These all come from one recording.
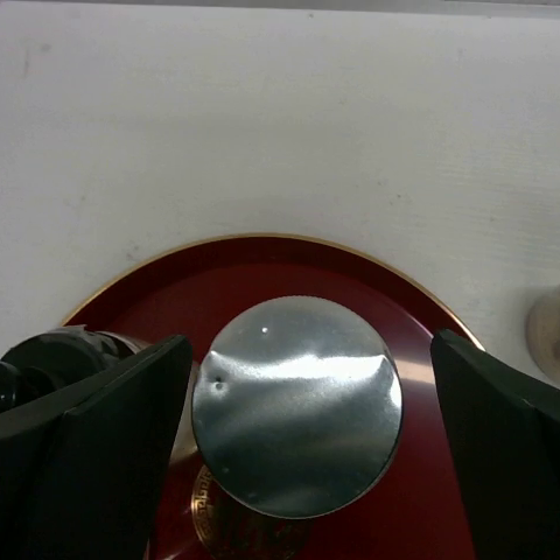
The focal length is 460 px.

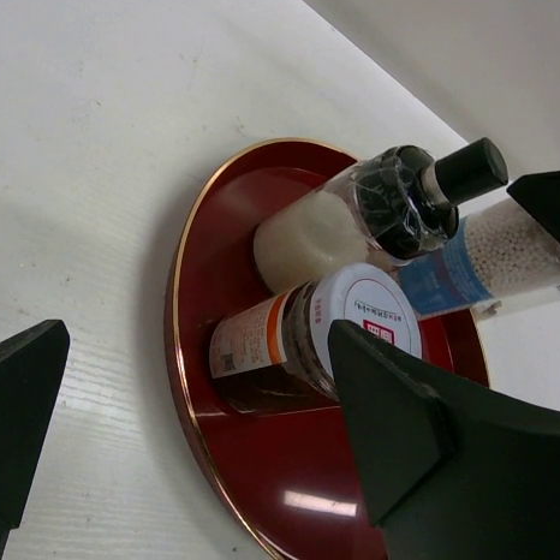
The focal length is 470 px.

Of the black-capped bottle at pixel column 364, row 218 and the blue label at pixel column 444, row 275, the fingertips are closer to the black-capped bottle.
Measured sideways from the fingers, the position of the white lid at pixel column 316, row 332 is 4.9 cm to the right.
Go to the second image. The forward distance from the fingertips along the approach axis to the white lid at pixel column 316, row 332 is 2.4 cm.
